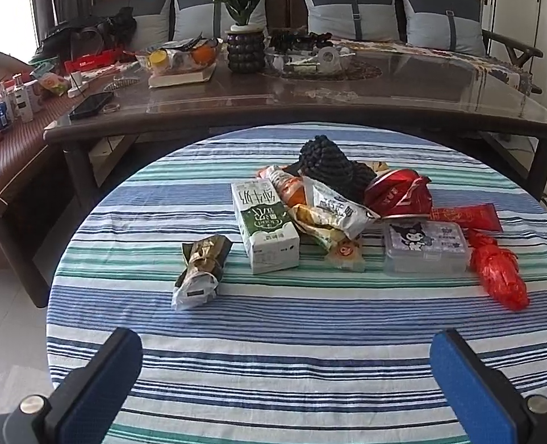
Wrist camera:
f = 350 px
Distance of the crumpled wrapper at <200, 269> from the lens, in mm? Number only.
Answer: 304
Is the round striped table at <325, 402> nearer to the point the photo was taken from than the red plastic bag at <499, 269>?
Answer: yes
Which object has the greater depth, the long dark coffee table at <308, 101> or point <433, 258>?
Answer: long dark coffee table at <308, 101>
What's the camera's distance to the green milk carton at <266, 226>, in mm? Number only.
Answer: 337
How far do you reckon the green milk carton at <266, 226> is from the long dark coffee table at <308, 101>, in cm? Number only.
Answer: 41.3
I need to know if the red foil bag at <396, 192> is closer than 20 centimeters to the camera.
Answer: no
